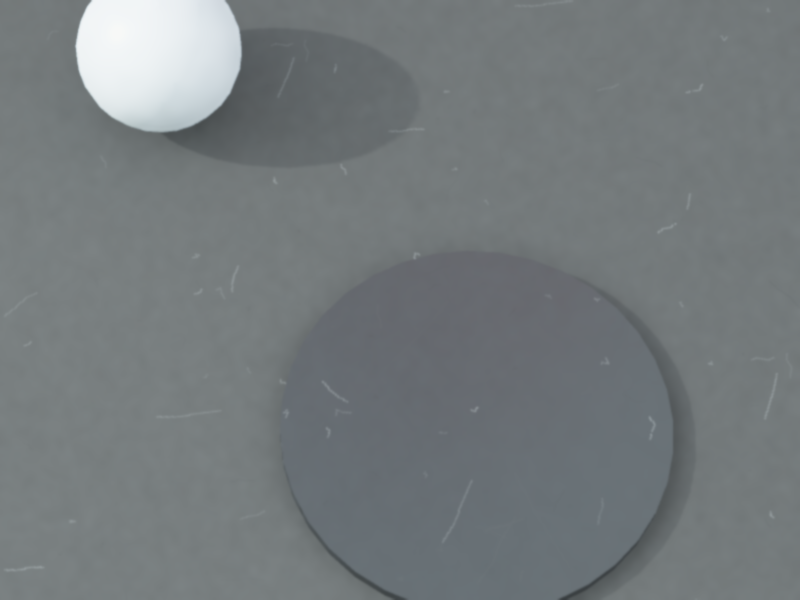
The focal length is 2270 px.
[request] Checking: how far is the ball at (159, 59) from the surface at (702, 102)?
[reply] 150 mm.
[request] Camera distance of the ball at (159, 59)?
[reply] 574 mm.
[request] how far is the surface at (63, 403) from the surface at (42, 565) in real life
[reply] 43 mm.
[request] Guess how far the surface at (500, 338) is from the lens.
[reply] 580 mm.
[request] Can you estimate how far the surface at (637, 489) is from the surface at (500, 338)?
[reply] 53 mm.
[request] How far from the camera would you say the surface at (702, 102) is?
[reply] 618 mm.
